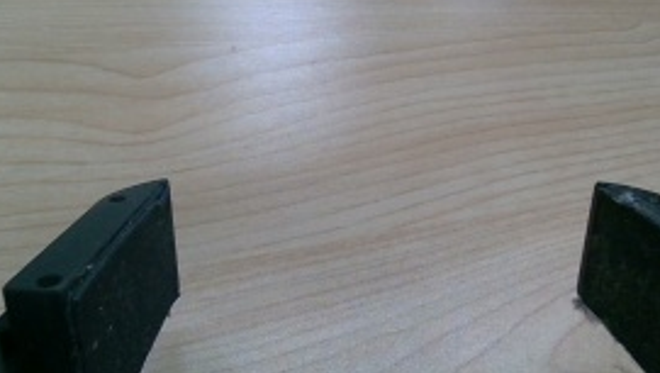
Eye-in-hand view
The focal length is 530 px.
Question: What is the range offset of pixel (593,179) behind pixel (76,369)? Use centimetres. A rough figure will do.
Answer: ~11 cm

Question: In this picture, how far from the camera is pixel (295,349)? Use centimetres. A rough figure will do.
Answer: ~12 cm

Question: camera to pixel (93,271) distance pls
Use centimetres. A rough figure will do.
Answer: ~7 cm

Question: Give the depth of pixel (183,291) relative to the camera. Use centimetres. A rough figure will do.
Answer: ~12 cm

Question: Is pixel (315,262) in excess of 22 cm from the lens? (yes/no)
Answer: no

